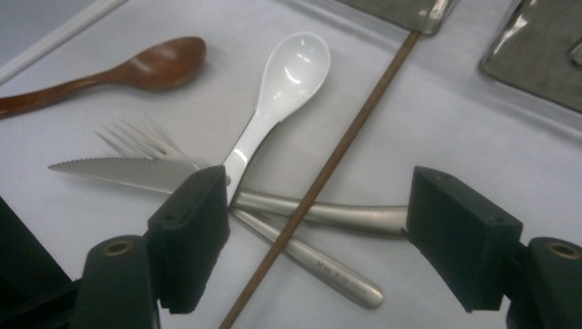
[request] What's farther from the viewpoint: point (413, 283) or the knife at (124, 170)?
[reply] The knife at (124, 170), I'd say.
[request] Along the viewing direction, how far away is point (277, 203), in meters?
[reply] I'd say 0.170 meters.
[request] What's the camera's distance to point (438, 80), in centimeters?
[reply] Somewhere near 20.3 centimeters.
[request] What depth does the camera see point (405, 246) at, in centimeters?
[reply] 16.6 centimeters from the camera.
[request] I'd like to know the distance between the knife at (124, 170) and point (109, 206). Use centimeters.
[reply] About 2.8 centimeters.
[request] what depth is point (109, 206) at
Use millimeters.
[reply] The camera is 191 millimeters from point (109, 206).
